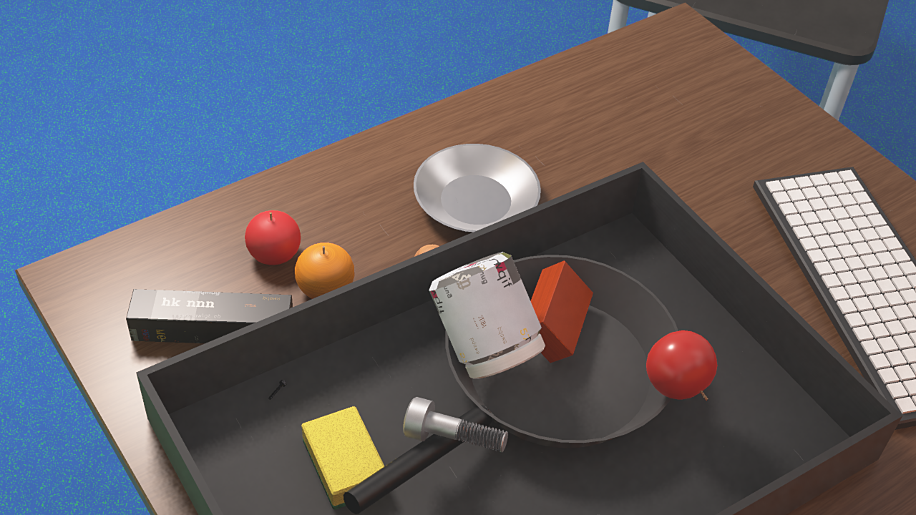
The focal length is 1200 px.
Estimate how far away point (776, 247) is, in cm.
137.6
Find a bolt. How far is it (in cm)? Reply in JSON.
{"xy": [449, 426], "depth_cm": 108.8}
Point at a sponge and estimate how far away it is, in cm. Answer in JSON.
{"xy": [340, 452], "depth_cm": 112.3}
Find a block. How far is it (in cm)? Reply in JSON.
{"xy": [560, 310], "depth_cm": 122.3}
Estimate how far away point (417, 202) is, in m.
1.396
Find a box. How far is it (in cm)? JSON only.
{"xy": [197, 314], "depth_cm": 121.9}
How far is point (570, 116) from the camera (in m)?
1.514
